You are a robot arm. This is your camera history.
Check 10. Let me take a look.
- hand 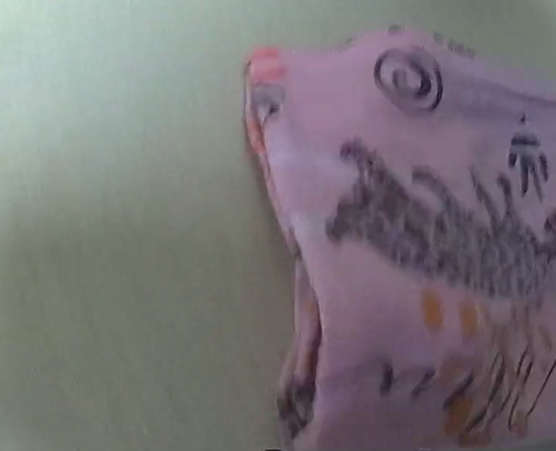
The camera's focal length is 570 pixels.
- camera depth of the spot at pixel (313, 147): 223 mm
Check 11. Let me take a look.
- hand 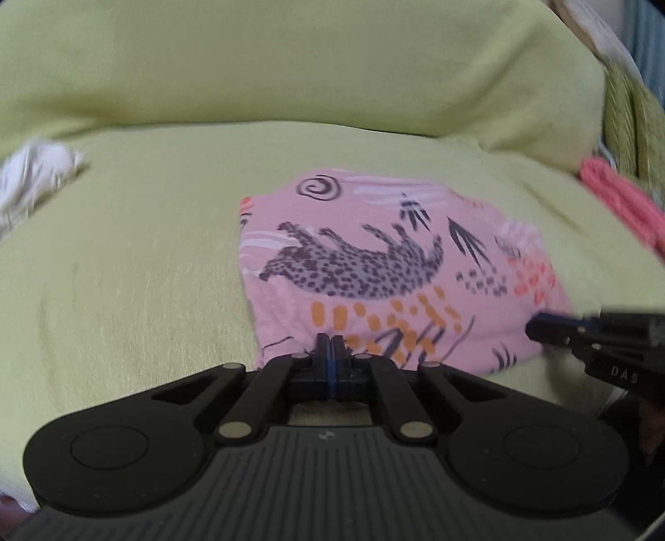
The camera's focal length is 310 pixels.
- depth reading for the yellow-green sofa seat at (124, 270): 196 mm
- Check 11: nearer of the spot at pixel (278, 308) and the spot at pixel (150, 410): the spot at pixel (150, 410)
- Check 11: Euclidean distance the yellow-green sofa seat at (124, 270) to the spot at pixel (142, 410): 175 mm
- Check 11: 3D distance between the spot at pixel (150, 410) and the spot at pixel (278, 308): 113 mm
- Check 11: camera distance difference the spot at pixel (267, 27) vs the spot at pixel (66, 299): 208 mm
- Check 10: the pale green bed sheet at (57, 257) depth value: 198 mm
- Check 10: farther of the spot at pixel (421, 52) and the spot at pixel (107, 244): the spot at pixel (421, 52)
